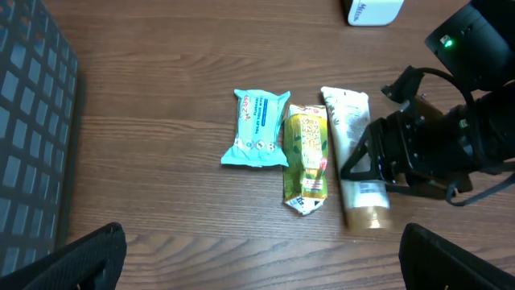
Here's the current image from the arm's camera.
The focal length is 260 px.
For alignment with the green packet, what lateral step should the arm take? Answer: right 5.7 centimetres
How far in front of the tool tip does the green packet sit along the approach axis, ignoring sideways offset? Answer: approx. 22.0 centimetres
